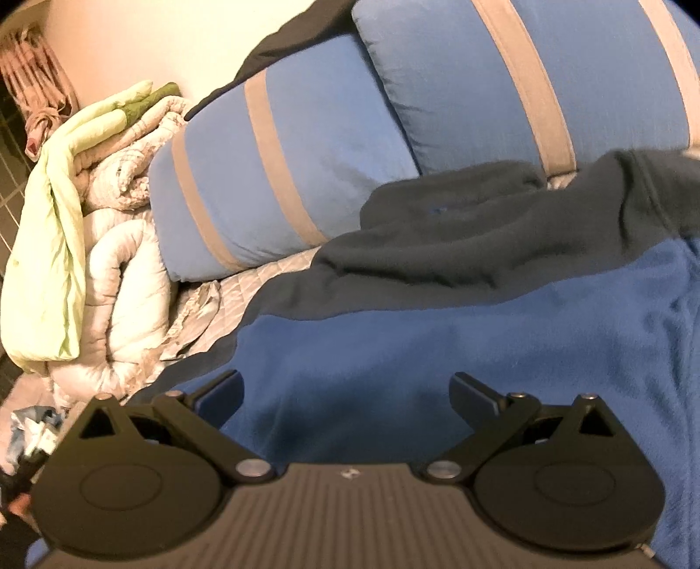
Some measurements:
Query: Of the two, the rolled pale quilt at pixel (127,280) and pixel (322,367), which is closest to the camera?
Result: pixel (322,367)
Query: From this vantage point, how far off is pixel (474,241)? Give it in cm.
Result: 25.3
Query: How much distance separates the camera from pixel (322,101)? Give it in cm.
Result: 38.7
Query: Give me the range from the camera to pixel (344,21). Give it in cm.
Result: 33.8
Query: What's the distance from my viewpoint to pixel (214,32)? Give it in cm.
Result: 62.2
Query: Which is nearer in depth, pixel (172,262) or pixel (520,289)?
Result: pixel (520,289)
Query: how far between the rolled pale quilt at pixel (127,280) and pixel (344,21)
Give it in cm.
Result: 63.9
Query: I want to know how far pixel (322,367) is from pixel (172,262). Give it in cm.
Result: 53.5
